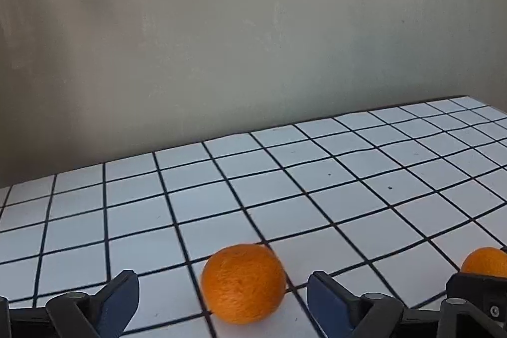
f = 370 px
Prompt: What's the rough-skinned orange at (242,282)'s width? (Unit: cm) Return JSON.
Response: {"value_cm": 3.9}

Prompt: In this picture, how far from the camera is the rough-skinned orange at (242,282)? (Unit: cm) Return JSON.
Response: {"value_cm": 15.8}

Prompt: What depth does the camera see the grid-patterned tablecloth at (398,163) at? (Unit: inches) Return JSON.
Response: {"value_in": 11.3}

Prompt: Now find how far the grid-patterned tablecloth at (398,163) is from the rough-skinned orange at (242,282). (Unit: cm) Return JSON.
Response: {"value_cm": 19.9}

